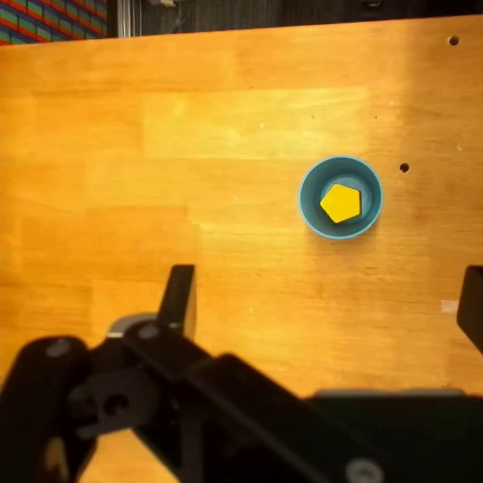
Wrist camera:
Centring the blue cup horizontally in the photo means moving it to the left.
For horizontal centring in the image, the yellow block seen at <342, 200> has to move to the left.
